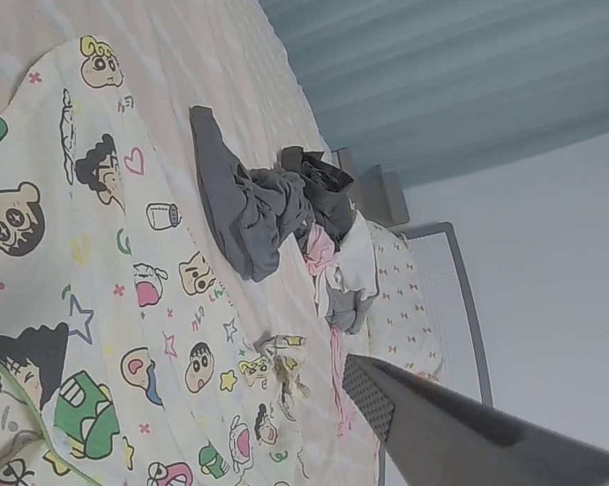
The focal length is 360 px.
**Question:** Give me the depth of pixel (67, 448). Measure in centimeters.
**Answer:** 15.9

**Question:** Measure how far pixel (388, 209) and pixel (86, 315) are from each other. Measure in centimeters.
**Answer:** 186.5

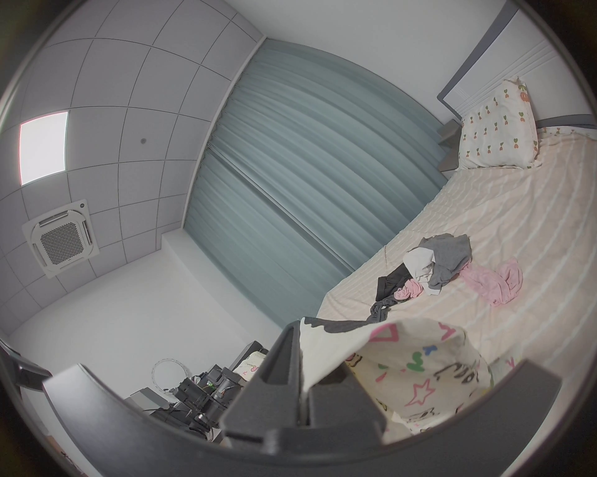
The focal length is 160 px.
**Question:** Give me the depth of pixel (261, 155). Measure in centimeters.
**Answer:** 169.1

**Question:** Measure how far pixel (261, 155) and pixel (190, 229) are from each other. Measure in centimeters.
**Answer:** 201.6

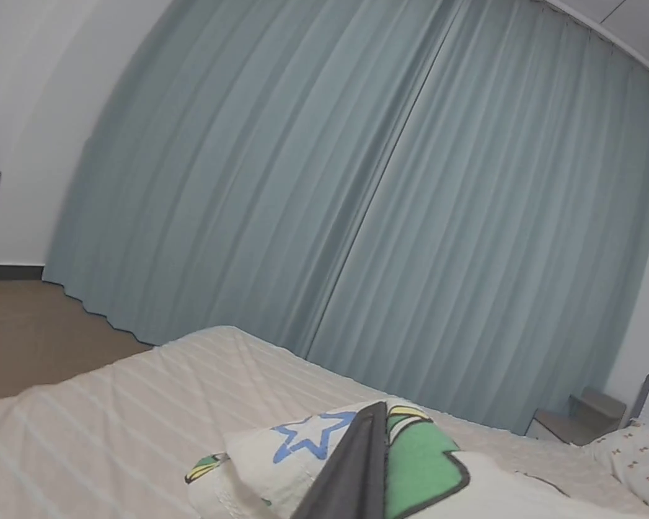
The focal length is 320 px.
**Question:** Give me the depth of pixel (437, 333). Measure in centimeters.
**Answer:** 146.7

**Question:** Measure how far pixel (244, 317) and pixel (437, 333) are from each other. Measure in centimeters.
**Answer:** 93.5

